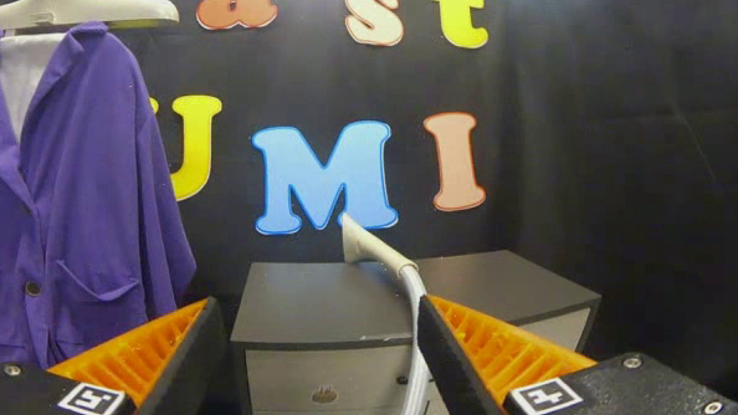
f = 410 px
farther from camera: the grey cabinet at (319, 364) or the surface at (549, 18)?
Answer: surface at (549, 18)
What's the z-distance of the purple jacket at (59, 201) from the camera? (in centimeters) A rough figure will do. Digits only.
Answer: 39
How much further from the lens than the surface at (651, 95) is the surface at (270, 66)? (in centimeters) A rough figure will do. Digits only.
Answer: 19
How much distance lies between the grey cabinet at (319, 364) and the surface at (270, 66), point to point? (in centimeters) A rough figure will do. Digits only.
Answer: 83
distance from camera to the surface at (511, 226)? (in centimeters) A rough figure will do. Digits only.
Answer: 115
The surface at (65, 124) to the surface at (511, 226), how far? (in centimeters) A rough figure will do. Digits only.
Answer: 111
